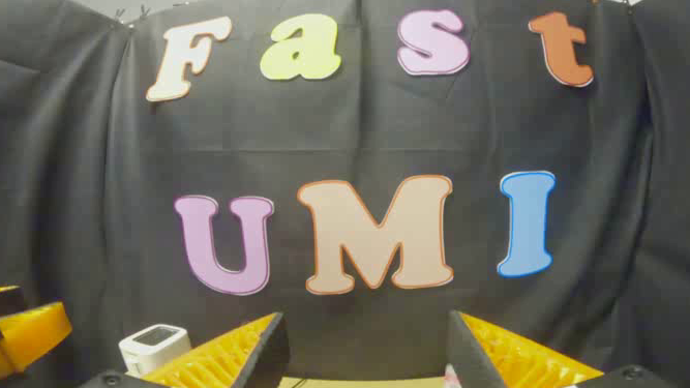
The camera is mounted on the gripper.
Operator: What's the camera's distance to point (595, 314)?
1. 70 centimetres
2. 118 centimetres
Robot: 1
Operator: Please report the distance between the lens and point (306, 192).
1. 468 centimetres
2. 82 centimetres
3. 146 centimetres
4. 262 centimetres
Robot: 2
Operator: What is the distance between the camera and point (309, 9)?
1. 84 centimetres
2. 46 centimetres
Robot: 1
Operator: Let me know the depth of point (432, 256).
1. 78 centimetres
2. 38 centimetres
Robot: 1
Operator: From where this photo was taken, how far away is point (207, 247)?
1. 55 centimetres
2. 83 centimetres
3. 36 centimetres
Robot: 2
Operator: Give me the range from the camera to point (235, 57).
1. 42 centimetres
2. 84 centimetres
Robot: 2
